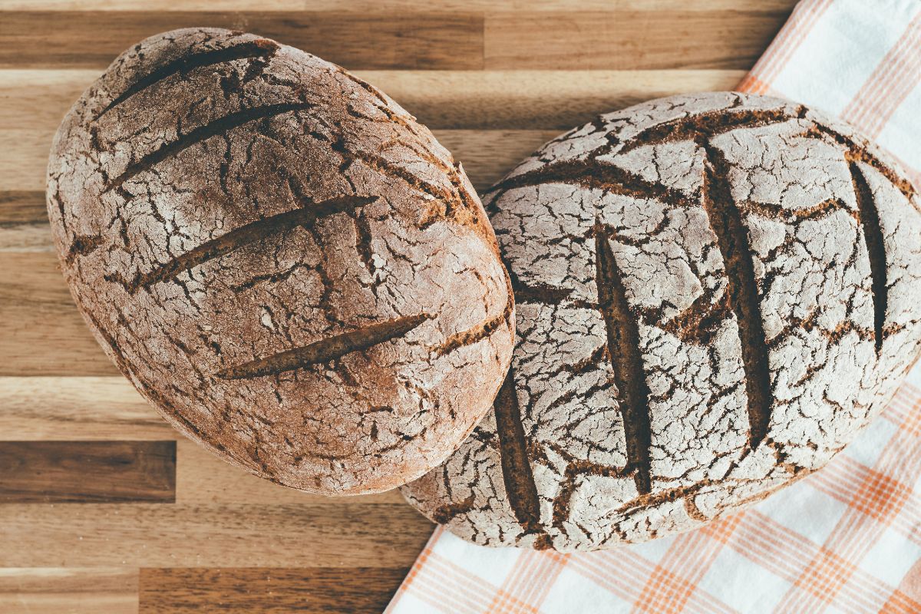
The round bread loaf @ (279, 261) has a depth from the camera of 0.365 meters.
Edge to edge, the round bread loaf @ (279, 261) spans 0.176 meters.
